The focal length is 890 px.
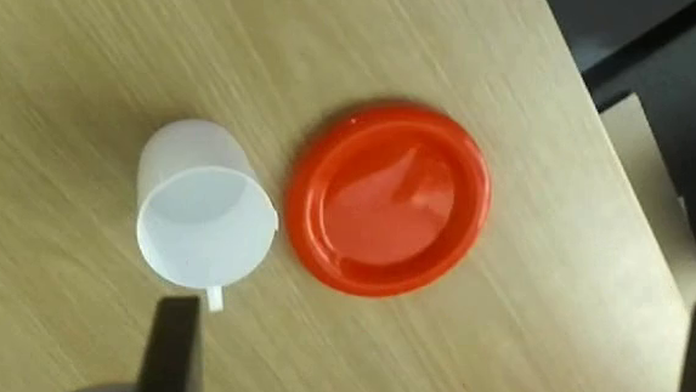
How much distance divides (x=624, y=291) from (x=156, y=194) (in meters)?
0.36

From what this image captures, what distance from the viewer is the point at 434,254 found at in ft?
1.95

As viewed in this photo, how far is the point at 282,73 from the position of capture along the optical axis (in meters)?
0.53

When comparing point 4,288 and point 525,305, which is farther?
point 525,305

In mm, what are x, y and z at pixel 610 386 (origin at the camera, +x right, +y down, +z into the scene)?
(198, 145, 689)

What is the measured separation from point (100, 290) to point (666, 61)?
1.784 ft

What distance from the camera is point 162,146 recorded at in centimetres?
49.9

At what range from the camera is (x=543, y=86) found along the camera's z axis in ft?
1.87

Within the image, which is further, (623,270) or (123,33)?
(623,270)

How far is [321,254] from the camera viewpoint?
0.57m

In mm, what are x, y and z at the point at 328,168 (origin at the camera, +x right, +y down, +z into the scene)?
(-13, -17, 547)

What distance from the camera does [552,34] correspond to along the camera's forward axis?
22.01 inches

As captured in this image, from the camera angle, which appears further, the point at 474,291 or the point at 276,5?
the point at 474,291

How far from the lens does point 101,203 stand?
0.53m

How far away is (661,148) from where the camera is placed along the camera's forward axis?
85.9 centimetres

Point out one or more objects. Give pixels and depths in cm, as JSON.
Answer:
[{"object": "cup", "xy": [205, 205], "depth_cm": 49.2}]

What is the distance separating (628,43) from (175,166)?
0.53 meters

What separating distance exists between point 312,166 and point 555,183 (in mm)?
169
